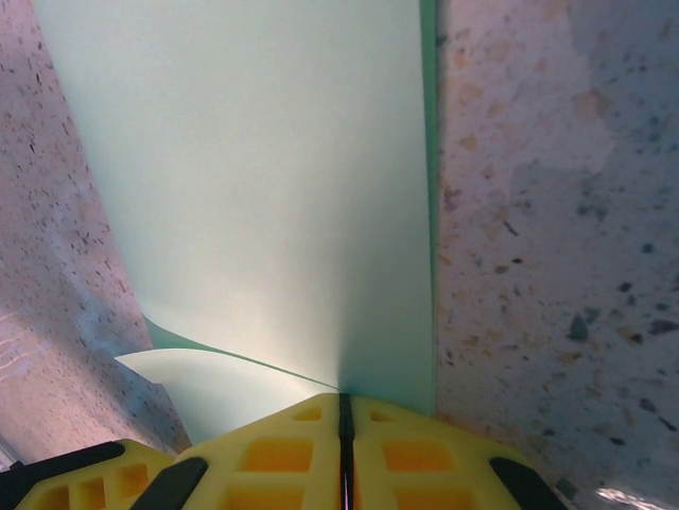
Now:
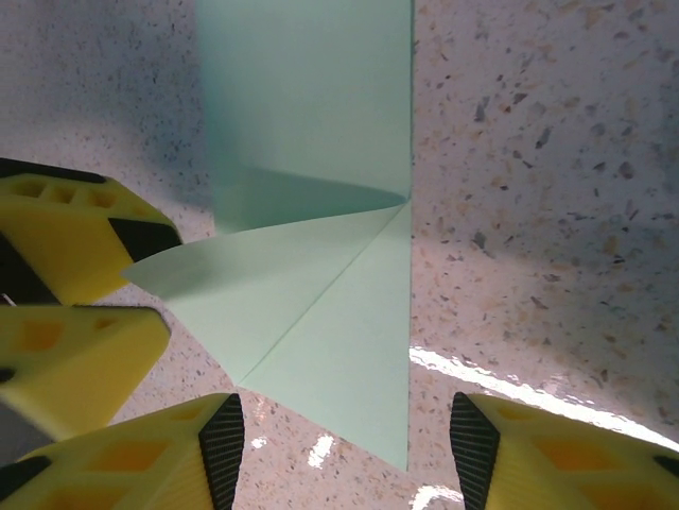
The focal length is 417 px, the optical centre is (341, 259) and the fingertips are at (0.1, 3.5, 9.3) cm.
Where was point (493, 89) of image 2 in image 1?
[609, 302]
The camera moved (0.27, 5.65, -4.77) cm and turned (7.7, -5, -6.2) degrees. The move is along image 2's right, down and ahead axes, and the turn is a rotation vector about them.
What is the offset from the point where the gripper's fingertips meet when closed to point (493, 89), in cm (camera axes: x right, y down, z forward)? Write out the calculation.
Same point in image 1: (609, 302)
Lens distortion: small
Without the rotation = (609, 302) rotated by (-7.7, 5, 6.2) degrees = (662, 398)
Disparity in y = 398 - 89 = 309 px
Pixels from centre = 398 - 259 = 139 px
Depth = (focal length * move down - pixels from centre * move ahead) / disparity = (417 * 5.65 - 139 * (-4.77)) / 309 = (2356.05 - (-663.03)) / 309 = 3019.08 / 309 = 9.8 cm
Right of the camera = (x - centre x) * depth / focal length = (493 - 341) * 9.8 / 417 = 3.6 cm
Down from the camera = (y - centre y) * depth / focal length = (89 - 259) * 9.8 / 417 = -4.0 cm
From the fingertips = (right, down, depth) - fingertips = (3.6, -4.0, 9.8) - (0.1, 3.5, 9.3) = (3.5, -7.5, 0.5) cm
Is that point where the fingertips would close? no
